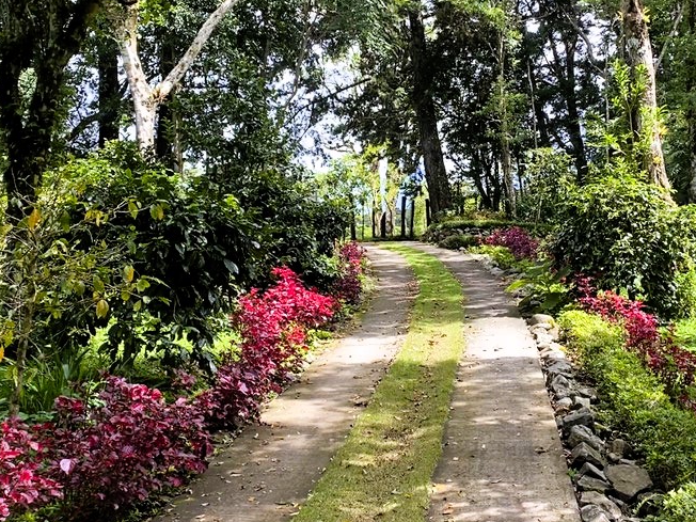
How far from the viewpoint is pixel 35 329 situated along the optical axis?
5.71 m

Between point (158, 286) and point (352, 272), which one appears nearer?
point (158, 286)

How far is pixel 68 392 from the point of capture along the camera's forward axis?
5.56m

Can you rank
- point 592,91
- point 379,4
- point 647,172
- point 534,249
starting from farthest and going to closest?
point 592,91, point 379,4, point 534,249, point 647,172

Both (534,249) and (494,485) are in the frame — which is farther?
(534,249)

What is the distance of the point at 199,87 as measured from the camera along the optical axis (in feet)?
67.6

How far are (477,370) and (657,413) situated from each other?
8.75 feet

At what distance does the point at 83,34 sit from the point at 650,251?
7176 mm

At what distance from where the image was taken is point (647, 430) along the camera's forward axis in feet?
15.9

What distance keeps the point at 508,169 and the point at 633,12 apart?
13.1 meters

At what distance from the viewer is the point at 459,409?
6.24 metres

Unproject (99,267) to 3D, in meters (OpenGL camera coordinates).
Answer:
(-1.59, -0.04, -4.44)

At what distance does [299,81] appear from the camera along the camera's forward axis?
72.2 feet

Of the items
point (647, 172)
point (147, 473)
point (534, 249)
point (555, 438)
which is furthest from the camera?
point (534, 249)

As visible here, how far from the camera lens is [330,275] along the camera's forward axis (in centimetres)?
1170

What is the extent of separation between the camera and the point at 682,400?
5.44 meters

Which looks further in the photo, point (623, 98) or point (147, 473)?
point (623, 98)

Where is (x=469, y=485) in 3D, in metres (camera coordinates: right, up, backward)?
(0.87, -1.60, -4.67)

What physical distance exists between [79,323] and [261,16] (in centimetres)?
1669

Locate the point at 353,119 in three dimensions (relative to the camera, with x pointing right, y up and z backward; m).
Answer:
(0.28, 5.91, -27.38)

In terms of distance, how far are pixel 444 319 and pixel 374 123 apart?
18628mm

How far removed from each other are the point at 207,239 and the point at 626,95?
7092 millimetres

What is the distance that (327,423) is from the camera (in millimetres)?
6148
